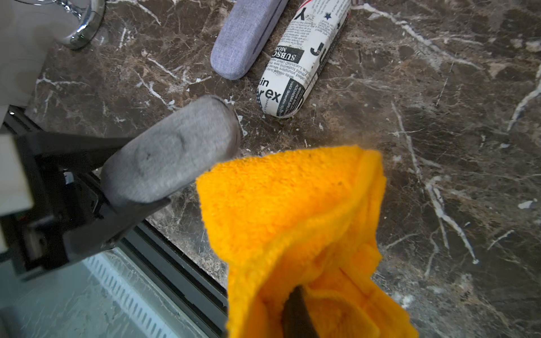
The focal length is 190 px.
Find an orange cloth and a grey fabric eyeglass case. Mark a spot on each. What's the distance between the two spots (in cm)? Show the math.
Orange cloth: pixel (290, 207), depth ≈ 8.0 cm
Grey fabric eyeglass case: pixel (254, 15), depth ≈ 24.1 cm
Offset in the image plane ≈ 19.8 cm
Depth offset = 24.1 − 8.0 = 16.1 cm
Total distance = √(offset in the image plane² + depth offset²) = √(19.8² + 16.1²) = 25.5 cm
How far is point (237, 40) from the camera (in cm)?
24.6
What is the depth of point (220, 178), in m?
0.096
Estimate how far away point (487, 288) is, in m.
0.183
